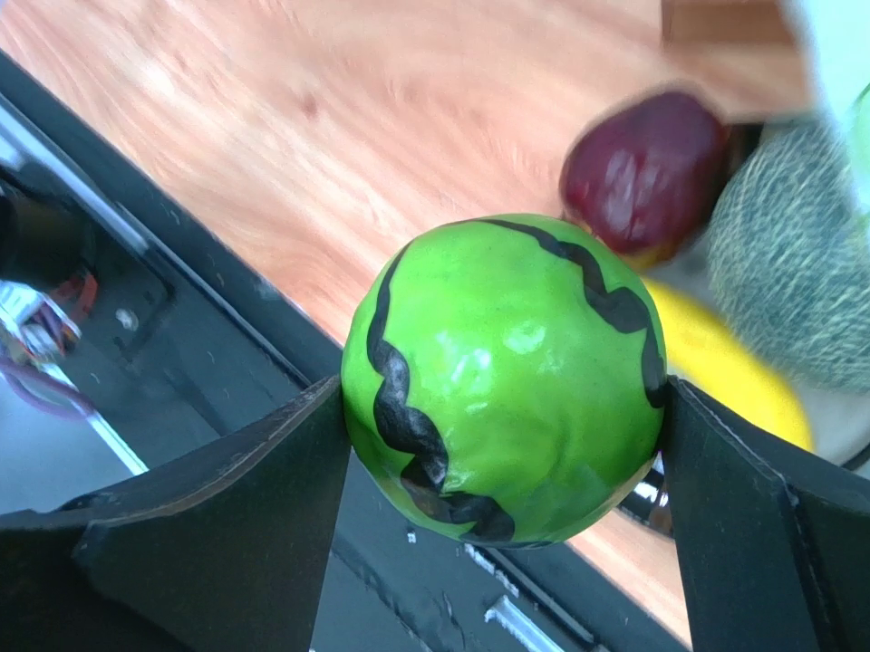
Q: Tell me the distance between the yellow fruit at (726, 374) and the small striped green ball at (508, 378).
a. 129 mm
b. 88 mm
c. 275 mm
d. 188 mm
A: d
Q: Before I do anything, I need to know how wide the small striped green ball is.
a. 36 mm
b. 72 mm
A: b
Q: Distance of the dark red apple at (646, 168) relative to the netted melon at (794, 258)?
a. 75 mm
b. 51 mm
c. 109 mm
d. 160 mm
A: a
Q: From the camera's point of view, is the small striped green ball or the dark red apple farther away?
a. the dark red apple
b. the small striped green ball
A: a
